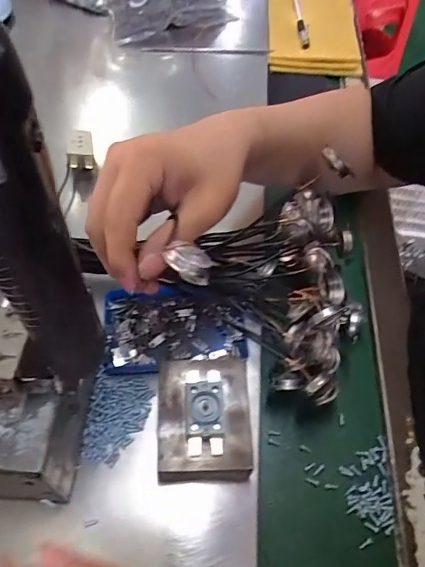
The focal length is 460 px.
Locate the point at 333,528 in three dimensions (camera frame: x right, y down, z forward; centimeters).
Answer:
(8.7, 17.6, 33.1)

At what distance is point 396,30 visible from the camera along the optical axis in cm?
165.3

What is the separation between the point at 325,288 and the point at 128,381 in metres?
0.16

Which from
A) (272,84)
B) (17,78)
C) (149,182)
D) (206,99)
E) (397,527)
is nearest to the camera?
(17,78)

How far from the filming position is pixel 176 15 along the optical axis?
0.64 metres

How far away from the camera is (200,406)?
0.32m

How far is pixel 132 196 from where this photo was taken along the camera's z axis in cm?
26.3

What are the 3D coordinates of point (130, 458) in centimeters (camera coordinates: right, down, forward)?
(-5.9, 12.5, 32.9)

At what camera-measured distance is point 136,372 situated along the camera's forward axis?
36.1cm

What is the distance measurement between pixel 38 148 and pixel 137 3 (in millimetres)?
589

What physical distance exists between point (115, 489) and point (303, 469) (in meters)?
0.14

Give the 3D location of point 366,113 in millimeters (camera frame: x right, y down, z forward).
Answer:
(146, -162, 445)

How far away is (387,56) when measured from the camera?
5.575ft

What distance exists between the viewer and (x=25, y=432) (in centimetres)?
25.8

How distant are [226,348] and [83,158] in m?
0.25

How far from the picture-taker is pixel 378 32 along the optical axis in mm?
1604

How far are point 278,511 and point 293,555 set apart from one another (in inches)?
1.15

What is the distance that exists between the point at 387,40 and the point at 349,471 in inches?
67.52

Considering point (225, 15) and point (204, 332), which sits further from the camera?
point (225, 15)

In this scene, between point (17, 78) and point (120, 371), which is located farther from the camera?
point (120, 371)

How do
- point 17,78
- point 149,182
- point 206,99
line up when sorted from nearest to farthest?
point 17,78 < point 149,182 < point 206,99

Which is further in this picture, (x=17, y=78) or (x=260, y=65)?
(x=260, y=65)

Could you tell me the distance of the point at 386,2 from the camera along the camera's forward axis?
1.54m
